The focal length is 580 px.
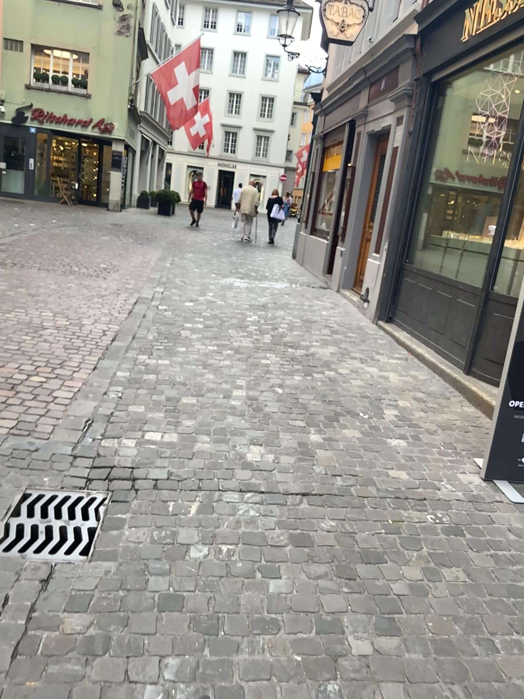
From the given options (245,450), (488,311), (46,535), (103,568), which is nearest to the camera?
(103,568)

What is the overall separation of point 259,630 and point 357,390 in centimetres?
266

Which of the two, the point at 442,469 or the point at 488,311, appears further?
the point at 488,311

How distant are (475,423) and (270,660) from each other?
2691 mm

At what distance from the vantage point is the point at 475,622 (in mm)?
2027

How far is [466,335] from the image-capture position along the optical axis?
191 inches

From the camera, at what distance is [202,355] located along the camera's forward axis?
15.5 feet

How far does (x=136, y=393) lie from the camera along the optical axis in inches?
150

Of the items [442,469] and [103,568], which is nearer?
[103,568]

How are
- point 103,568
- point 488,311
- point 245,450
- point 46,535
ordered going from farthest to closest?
point 488,311, point 245,450, point 46,535, point 103,568

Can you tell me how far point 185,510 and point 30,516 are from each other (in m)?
0.64

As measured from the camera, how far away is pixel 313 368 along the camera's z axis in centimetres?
477

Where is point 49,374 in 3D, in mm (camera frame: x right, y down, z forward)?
(-1416, 215, 3896)

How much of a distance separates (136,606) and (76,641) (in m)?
0.23

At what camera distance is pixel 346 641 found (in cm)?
188

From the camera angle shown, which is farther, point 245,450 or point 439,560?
point 245,450

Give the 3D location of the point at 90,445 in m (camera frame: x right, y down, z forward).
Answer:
(-0.90, 0.54, 3.07)

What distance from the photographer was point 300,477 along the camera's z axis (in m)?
2.94

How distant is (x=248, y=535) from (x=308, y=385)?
6.75 feet

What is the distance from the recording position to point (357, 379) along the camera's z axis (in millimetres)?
4648

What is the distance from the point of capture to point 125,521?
2.42 meters

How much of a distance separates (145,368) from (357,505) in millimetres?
2081

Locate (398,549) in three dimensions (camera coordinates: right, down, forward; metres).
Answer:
(0.57, 0.86, 2.42)
